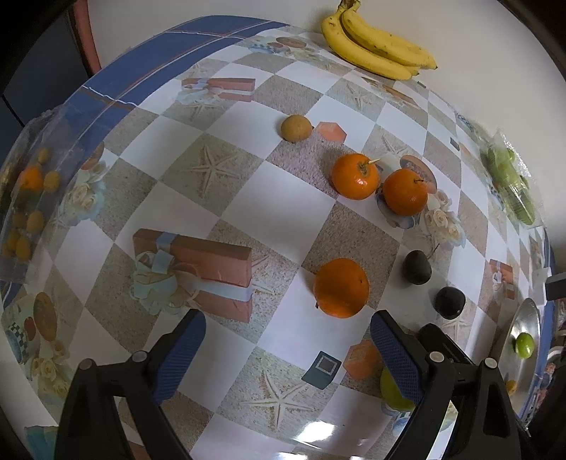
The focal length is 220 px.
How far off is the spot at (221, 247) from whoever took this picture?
14.5cm
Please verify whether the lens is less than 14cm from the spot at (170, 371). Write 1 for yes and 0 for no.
1
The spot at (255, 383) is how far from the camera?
12.5cm
